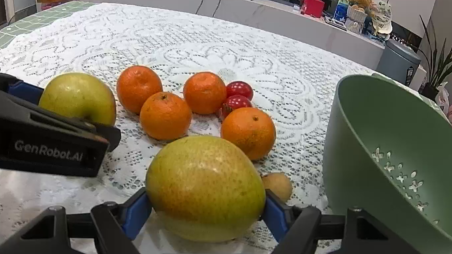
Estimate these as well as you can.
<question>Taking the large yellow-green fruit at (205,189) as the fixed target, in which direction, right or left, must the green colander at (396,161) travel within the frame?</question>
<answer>left</answer>
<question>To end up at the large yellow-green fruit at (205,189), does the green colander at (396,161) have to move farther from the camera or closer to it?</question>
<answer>closer</answer>
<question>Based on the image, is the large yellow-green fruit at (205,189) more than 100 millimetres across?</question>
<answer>no</answer>
